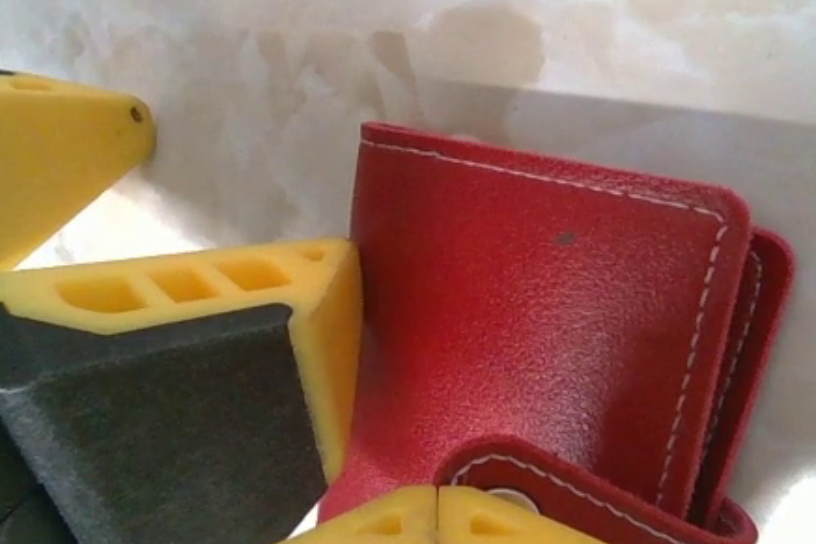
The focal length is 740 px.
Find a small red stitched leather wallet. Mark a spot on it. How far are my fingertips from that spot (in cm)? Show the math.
Where the fingertips would meet: pixel (440, 525), depth ~ 9.3 cm
Small red stitched leather wallet: pixel (574, 314), depth ~ 10.2 cm
Forward = object depth - fingertip depth = 10.2 - 9.3 = 0.9 cm
Right of the fingertips ~ 1.9 cm
Down from the fingertips ~ -2.6 cm
Total distance = sqrt(forward**2 + right**2 + down**2) = sqrt(0.9**2 + 1.9**2 + (-2.6)**2) = 3.3 cm
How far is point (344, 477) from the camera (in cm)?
14.3
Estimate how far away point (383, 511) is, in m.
0.082
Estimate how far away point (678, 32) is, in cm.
10.7
